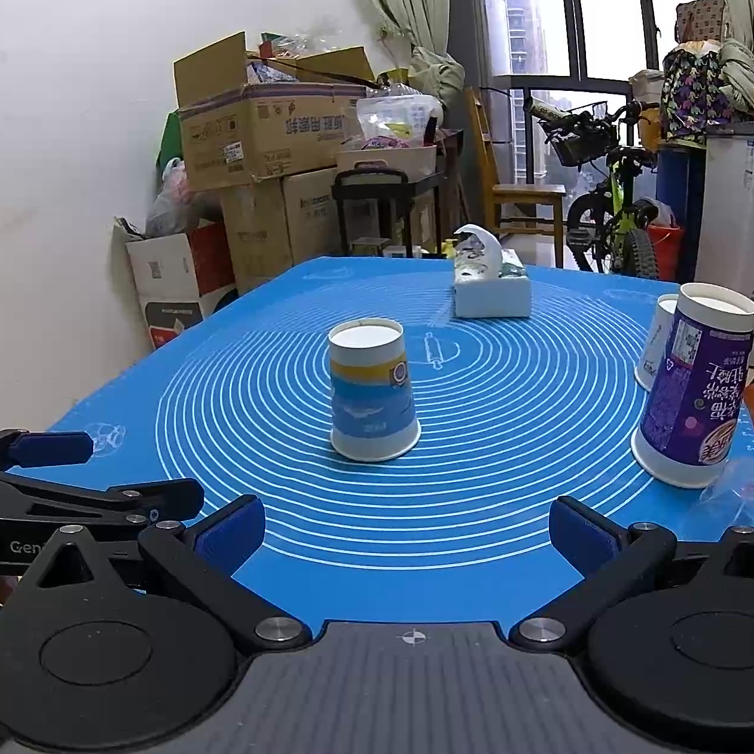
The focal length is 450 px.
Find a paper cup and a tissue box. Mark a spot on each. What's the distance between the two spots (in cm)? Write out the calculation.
Paper cup: at (377, 426), depth ≈ 29.4 cm
Tissue box: at (482, 296), depth ≈ 48.9 cm
Difference across the image ≈ 16.6 cm
Depth difference = 48.9 - 29.4 = 19.5 cm
Straight-line distance = √(difference across the image² + depth difference²) = √(16.6² + 19.5²) = 25.6 cm
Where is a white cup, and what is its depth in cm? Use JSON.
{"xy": [646, 369], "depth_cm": 35.5}
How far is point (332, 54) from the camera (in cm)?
97.9
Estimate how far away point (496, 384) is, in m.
0.383
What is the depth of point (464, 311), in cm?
50.1
